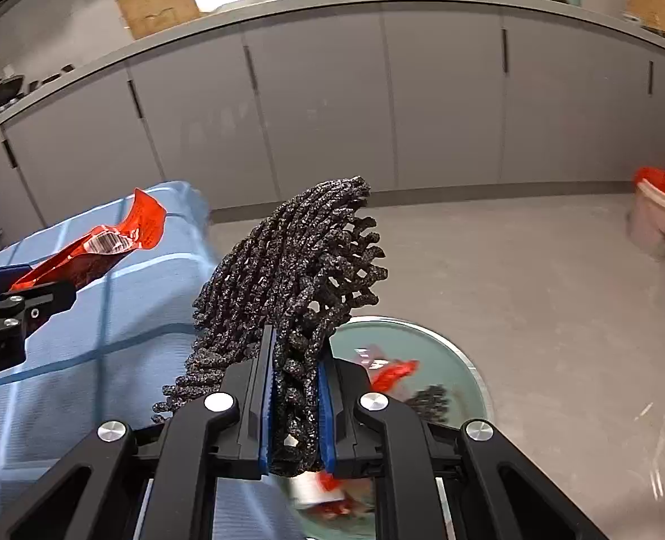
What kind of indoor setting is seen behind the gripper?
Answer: A room with a curved row of cabinets
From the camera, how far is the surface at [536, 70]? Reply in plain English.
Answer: In this image, the depth of the surface at [536, 70] is roughly 0.888 metres.
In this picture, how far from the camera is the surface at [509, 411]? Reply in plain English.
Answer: Along the camera's viewing axis, the surface at [509, 411] is 0.636 metres out.
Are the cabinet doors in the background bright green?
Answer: No, the cabinet doors are grey.
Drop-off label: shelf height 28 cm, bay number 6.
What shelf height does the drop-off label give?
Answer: The label gives a shelf height of 28 cm.
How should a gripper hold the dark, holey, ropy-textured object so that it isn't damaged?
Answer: Squeeze it gently and evenly, since its open, ropy structure could get crushed or torn.
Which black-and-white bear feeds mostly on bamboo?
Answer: The giant panda feeds mostly on bamboo.
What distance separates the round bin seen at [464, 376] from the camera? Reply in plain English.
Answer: From the look of it, the round bin seen at [464, 376] is 0.298 metres from the camera.
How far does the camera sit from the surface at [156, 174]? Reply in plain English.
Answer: The camera is separated from the surface at [156, 174] by 1.157 metres.
